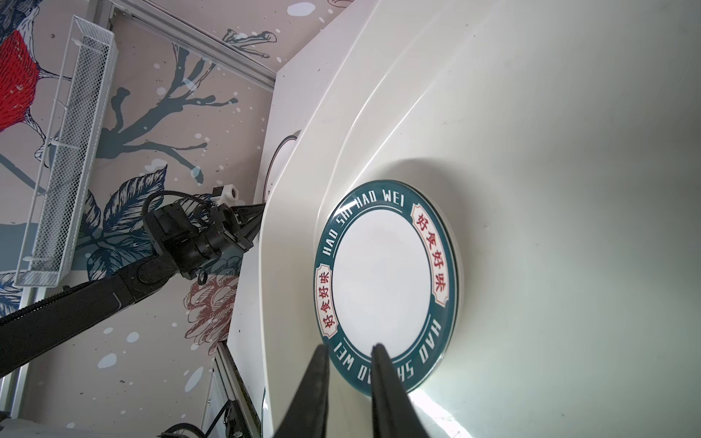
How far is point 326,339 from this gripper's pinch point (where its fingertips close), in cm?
18.9

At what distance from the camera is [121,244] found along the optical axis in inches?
22.46

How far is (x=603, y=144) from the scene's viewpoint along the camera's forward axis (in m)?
0.146

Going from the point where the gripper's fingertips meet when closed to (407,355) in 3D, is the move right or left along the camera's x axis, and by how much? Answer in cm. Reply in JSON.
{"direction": "right", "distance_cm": 4.8}

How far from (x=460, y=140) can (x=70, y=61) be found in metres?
0.748

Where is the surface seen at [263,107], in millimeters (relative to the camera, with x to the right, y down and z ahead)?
(-254, -298, 727)

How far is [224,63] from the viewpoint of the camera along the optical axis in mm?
645

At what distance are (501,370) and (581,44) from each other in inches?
8.28

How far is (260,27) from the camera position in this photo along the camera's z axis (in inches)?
21.27

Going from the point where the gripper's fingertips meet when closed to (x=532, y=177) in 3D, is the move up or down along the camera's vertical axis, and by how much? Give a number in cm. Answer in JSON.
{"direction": "up", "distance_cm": 7.5}

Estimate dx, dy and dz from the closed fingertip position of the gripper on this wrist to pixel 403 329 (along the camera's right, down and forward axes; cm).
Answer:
(4.7, 3.9, 11.4)

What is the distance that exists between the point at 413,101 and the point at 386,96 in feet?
0.102

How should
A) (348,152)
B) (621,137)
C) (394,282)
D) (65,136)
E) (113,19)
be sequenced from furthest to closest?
(113,19) → (65,136) → (348,152) → (394,282) → (621,137)

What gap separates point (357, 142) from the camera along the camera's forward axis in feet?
0.948

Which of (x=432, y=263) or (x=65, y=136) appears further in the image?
(x=65, y=136)

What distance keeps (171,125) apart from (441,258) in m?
0.701

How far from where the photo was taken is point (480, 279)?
0.618ft

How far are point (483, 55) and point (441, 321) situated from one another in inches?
8.19

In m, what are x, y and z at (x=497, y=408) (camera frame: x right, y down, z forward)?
(0.102, 0.124, 0.168)

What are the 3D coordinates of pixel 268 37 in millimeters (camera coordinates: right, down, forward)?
(-185, -383, 565)

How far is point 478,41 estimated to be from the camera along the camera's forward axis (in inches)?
8.50

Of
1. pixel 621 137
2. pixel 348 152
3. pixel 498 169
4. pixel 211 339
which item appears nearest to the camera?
pixel 621 137

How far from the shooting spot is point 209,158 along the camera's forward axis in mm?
659

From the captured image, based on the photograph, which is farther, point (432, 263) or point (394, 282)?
point (394, 282)

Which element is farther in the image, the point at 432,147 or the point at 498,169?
the point at 432,147

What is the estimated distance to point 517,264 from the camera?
172 mm

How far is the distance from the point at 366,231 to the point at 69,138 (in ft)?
2.033
